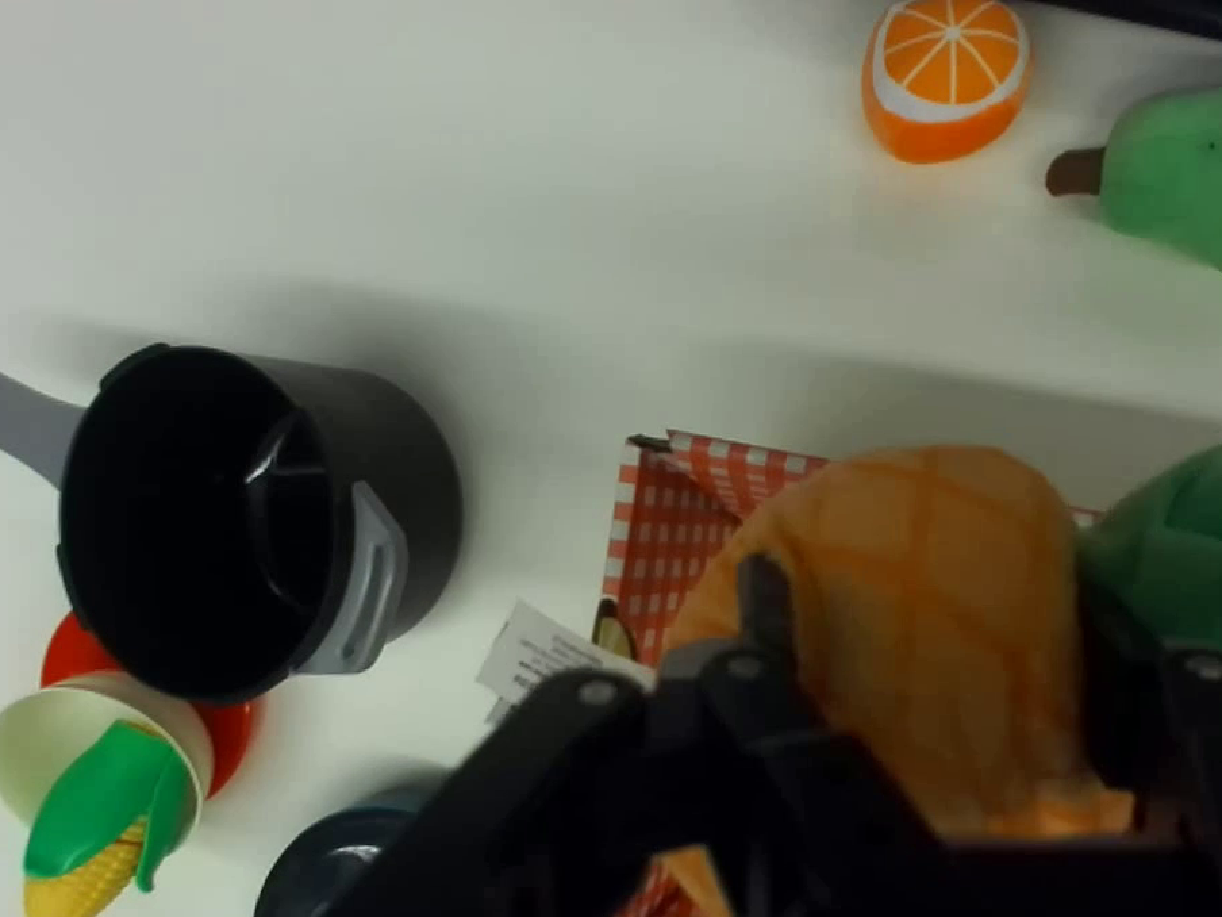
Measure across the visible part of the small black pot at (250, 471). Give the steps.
Actual span ≈ 11.4 cm
Edges: (191, 347), (228, 702)
Span in pixels = √((228 - 191)² + (702 - 347)²) = 357 px
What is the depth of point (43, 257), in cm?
42.3
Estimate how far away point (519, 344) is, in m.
0.385
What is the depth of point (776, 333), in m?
0.366
